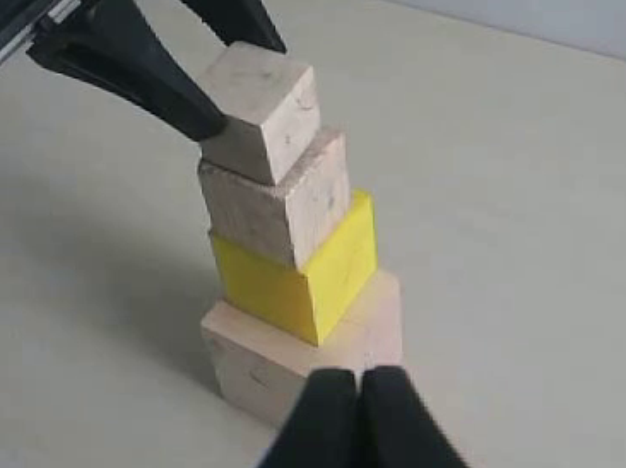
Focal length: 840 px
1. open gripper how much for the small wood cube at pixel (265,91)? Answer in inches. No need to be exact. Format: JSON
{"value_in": 2}
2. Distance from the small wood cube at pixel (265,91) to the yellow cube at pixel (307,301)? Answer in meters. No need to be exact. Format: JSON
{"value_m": 0.11}
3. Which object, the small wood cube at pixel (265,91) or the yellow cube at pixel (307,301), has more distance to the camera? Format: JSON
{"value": "yellow cube"}
